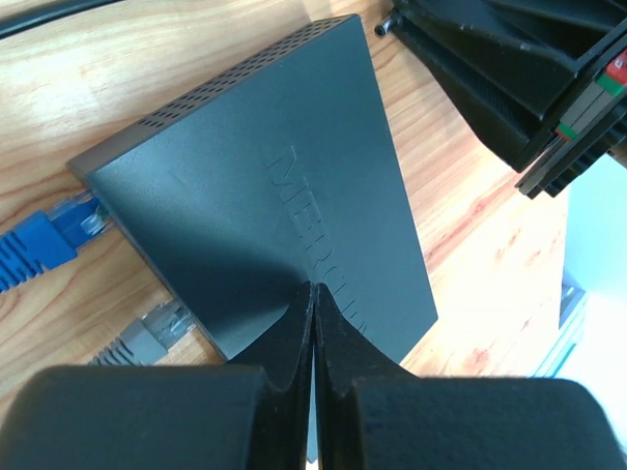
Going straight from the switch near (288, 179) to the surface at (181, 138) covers four centimetres.
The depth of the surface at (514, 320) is thirty-seven centimetres.
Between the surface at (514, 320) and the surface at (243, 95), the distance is thirty-five centimetres.
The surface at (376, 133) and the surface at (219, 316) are nine centimetres apart.
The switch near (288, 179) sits thirteen centimetres from the camera.
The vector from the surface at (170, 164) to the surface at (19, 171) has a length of four centimetres.
